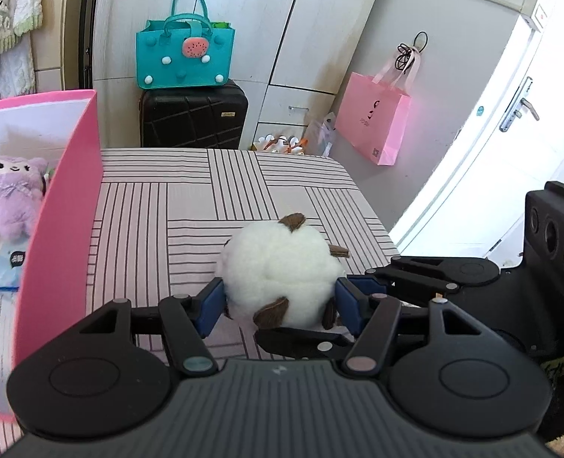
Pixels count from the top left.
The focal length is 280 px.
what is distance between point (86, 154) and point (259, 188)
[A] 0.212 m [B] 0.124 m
[A]
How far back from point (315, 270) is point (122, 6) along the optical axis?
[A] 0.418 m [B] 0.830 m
[A]
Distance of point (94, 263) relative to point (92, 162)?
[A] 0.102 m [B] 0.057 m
[A]
